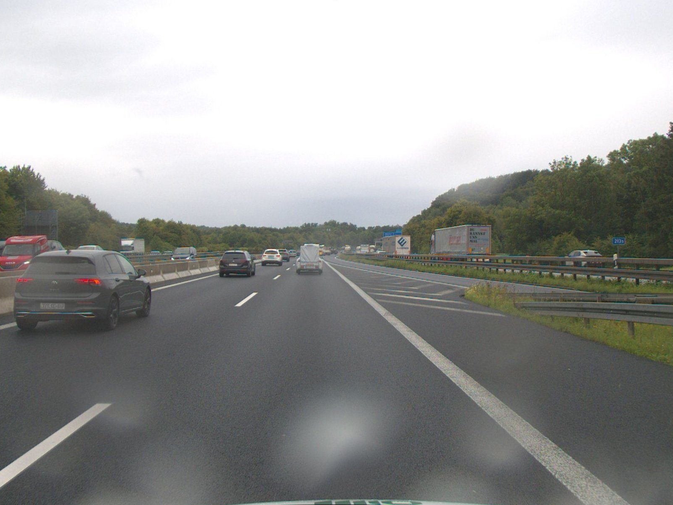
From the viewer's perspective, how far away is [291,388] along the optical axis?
301 inches

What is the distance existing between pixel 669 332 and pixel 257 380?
7.15m

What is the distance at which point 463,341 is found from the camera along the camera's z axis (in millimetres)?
11813

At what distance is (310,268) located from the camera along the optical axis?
1752 inches

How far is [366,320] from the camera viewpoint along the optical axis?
14.9m

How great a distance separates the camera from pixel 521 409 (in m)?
6.76

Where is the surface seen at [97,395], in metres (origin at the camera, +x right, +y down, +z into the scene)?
(-2.49, 1.42, 7.07)

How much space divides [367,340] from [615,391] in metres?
4.89

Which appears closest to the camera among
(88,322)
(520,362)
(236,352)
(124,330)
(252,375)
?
(252,375)

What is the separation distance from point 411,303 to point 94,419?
1477 centimetres

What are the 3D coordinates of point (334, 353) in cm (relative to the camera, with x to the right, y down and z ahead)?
(-3, 146, 1031)

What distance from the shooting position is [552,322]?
49.7 ft

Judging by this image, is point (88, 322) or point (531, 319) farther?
point (531, 319)

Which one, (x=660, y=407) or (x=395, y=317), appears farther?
(x=395, y=317)

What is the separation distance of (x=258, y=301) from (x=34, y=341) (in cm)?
975

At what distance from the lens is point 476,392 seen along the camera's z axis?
24.4 ft

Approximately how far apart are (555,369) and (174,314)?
9.87 metres

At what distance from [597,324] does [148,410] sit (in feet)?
33.2

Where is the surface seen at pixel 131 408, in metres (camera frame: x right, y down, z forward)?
(-1.98, 1.44, 6.57)

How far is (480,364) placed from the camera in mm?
9501

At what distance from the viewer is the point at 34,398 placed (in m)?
7.02

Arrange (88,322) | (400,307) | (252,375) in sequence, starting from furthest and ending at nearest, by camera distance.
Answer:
1. (400,307)
2. (88,322)
3. (252,375)

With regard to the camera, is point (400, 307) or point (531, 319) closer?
point (531, 319)
